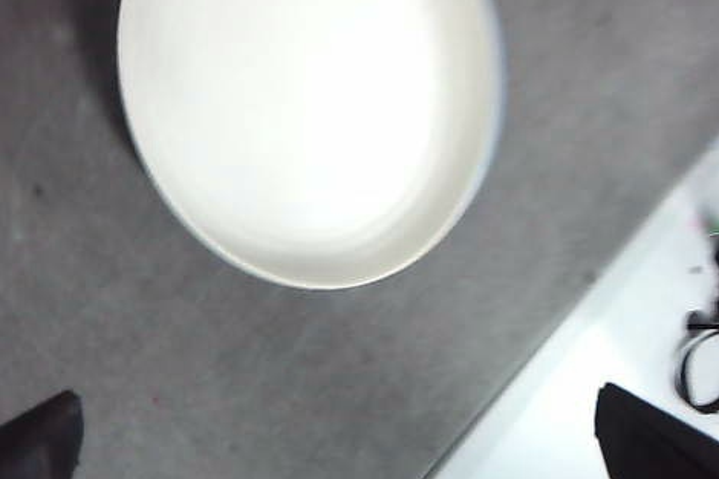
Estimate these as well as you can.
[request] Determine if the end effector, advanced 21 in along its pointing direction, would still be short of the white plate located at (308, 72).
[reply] No
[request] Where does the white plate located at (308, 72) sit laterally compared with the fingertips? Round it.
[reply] 0.02 m left
